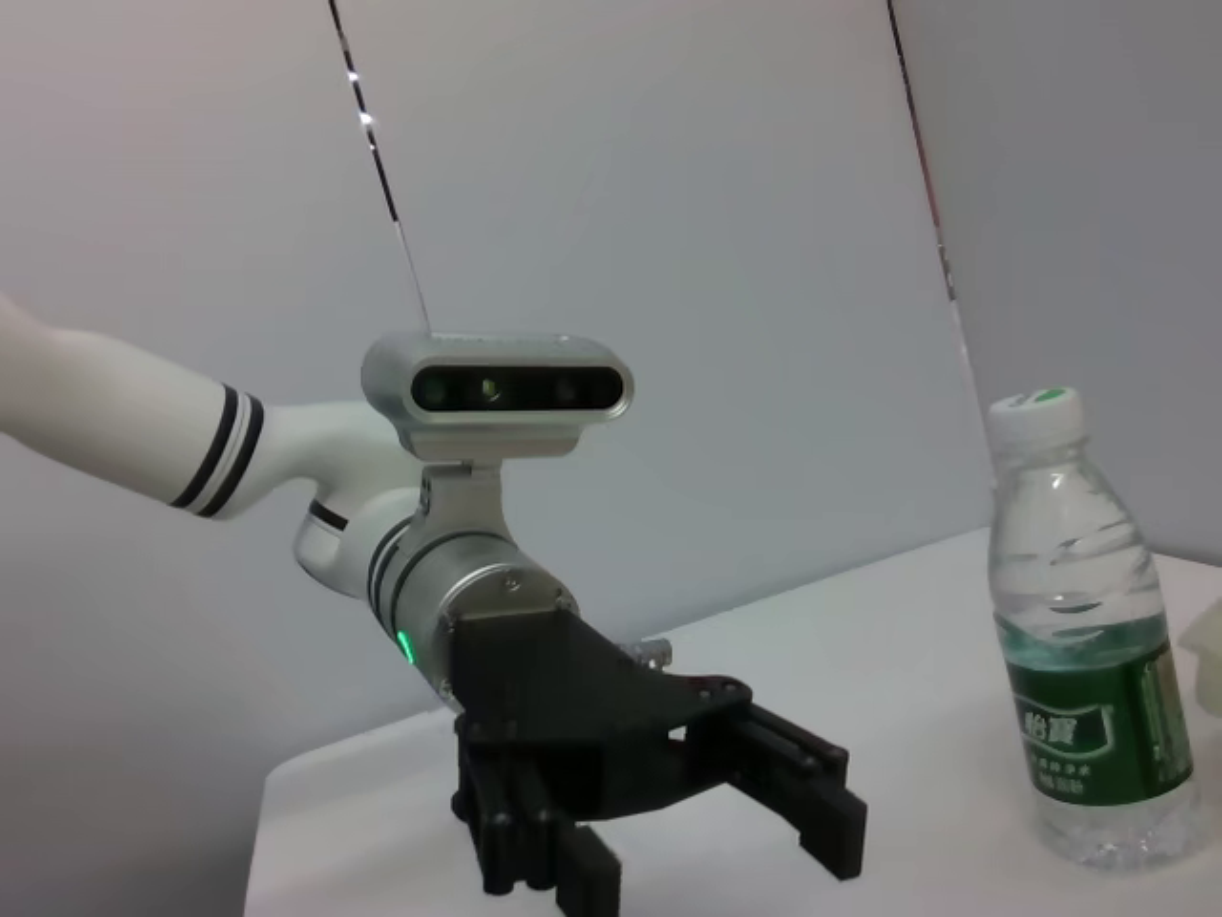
Input: how far away is the bottle from the camera in this shot
Report lengths in metres.
Output: 0.414
Input: Looking at this picture, how long is the bottle in metres?
Output: 0.179
